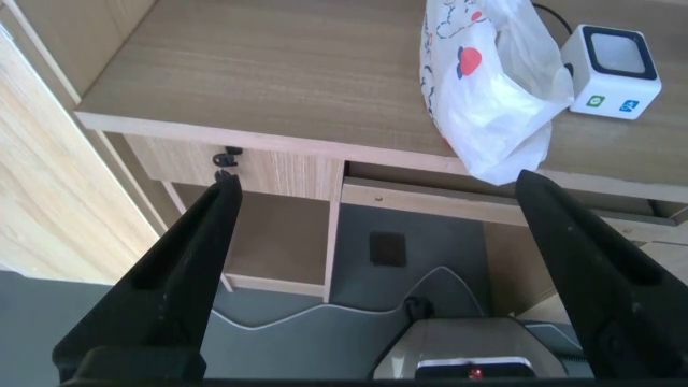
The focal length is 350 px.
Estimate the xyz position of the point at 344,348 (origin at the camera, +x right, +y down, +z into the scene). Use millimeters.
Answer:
(0, 391, 942)

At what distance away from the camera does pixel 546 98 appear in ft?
1.335

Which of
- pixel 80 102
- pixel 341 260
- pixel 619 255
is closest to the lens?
pixel 619 255

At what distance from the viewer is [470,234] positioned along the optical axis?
1.152m

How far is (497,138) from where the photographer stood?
1.105 ft

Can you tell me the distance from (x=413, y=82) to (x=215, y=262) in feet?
1.430

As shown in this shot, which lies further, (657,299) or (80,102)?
(80,102)

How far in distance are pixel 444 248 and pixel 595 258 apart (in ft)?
3.503

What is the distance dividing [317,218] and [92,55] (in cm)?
66.6

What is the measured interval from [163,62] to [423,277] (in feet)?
2.834

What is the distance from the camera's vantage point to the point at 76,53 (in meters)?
0.398

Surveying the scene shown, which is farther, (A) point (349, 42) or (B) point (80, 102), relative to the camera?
(A) point (349, 42)

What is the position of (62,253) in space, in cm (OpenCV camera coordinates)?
(-60.2, 11.0, 75.4)

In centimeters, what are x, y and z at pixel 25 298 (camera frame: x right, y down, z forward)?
(-87.8, 26.6, 97.2)

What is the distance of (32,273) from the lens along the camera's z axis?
0.881 meters

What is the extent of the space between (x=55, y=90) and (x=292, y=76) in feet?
0.869

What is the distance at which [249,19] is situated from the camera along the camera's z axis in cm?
53.4

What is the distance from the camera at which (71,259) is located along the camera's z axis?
77.9 cm

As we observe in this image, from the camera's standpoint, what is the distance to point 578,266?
0.310 feet

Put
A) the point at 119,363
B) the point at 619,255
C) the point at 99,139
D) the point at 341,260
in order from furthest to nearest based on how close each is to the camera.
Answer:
the point at 341,260 > the point at 99,139 > the point at 619,255 > the point at 119,363

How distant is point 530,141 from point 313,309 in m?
0.766

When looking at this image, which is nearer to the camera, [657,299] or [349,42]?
[657,299]

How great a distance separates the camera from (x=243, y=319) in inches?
37.99
